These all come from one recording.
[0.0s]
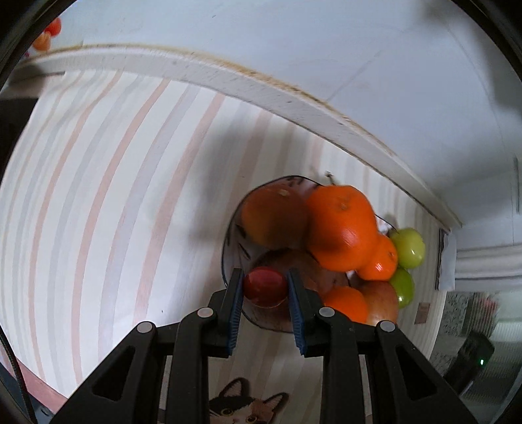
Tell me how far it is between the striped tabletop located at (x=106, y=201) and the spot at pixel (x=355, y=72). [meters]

Looks like 0.287 metres.

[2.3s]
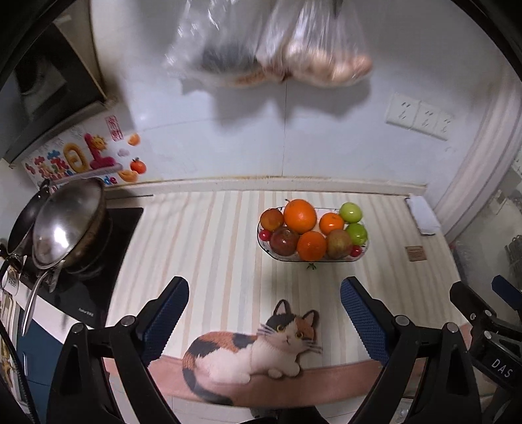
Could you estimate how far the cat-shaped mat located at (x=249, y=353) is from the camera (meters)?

It's roughly 0.315 metres from the lens.

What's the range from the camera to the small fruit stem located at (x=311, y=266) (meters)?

The small fruit stem located at (x=311, y=266) sits about 0.437 metres away.

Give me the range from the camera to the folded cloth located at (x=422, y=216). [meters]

It's 0.493 metres away.

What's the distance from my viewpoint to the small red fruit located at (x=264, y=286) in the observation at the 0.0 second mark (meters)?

The small red fruit located at (x=264, y=286) in the observation at the 0.0 second mark sits about 0.103 metres away.

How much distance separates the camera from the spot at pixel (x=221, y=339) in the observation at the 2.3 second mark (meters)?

0.334 metres, roughly.

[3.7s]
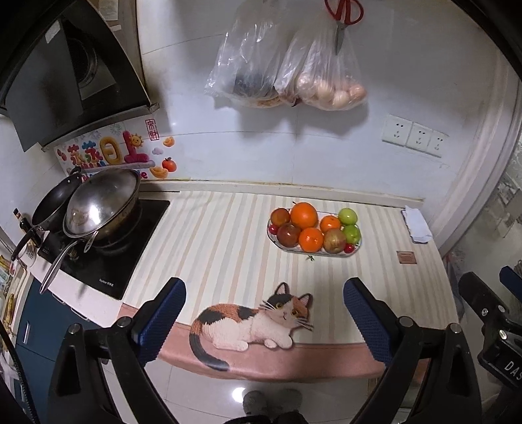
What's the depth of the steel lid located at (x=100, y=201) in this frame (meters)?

I'd estimate 0.456 metres.

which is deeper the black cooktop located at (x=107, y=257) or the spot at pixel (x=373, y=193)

The spot at pixel (x=373, y=193) sits farther back.

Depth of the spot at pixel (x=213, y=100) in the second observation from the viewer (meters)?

It's roughly 0.400 metres from the lens.

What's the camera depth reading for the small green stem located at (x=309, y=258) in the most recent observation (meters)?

The depth is 0.519 metres.

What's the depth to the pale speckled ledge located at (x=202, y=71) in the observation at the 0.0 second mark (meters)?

I'd say 0.191 metres.

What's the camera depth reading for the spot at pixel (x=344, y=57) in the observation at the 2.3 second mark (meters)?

Looks like 0.255 metres.

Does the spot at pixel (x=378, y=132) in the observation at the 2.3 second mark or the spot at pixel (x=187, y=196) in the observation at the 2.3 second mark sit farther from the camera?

the spot at pixel (x=187, y=196) in the observation at the 2.3 second mark

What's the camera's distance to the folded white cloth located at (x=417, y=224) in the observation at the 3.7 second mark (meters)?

Roughly 0.557 metres from the viewpoint.

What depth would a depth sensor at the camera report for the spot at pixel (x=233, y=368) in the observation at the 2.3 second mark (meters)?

About 0.295 metres from the camera.

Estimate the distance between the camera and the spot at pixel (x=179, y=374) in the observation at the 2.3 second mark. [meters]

Depth: 0.278 metres.

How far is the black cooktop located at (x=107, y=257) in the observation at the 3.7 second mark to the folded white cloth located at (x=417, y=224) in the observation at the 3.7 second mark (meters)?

Roughly 1.060 metres.

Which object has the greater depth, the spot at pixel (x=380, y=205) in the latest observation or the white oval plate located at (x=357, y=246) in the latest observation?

The spot at pixel (x=380, y=205) in the latest observation is more distant.

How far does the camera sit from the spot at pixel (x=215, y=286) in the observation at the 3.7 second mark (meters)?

About 0.466 metres from the camera.

